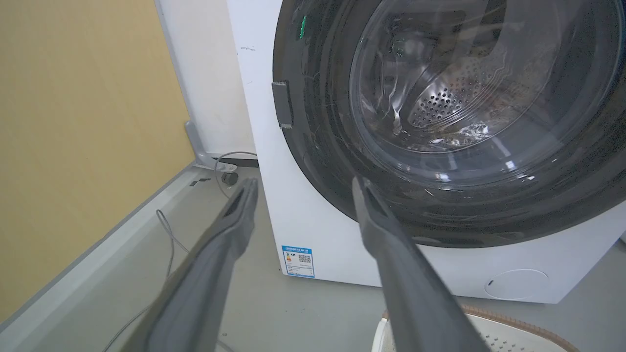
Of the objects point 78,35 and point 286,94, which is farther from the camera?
point 78,35

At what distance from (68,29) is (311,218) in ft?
2.53

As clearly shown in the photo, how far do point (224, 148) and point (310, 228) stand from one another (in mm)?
764

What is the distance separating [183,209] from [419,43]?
93.9cm

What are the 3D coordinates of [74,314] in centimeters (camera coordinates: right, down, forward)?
(-62.1, 38.0, 58.9)

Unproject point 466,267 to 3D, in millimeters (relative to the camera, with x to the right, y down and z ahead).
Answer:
(309, 193, 460)

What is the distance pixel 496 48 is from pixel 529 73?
5.7cm

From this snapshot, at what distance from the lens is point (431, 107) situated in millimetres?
355

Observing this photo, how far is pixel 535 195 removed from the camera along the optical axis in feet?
1.03

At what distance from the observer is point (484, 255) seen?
1.428ft

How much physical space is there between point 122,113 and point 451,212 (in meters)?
0.92

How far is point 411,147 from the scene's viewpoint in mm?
382

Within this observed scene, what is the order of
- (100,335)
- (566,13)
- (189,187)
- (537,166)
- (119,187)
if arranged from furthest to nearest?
(189,187)
(119,187)
(100,335)
(537,166)
(566,13)

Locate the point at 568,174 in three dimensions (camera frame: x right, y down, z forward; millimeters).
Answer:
(339, 5, 293)

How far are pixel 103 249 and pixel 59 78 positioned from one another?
509 mm

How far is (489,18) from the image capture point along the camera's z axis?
10.74 inches

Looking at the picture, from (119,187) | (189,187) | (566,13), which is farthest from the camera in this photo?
(189,187)

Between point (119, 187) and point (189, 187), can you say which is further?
point (189, 187)

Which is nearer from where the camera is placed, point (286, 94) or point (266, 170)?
point (286, 94)

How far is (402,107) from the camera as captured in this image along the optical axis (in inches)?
14.21

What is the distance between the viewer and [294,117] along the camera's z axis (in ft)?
1.07

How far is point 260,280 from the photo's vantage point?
0.63 m

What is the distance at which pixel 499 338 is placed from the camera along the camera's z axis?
366 millimetres
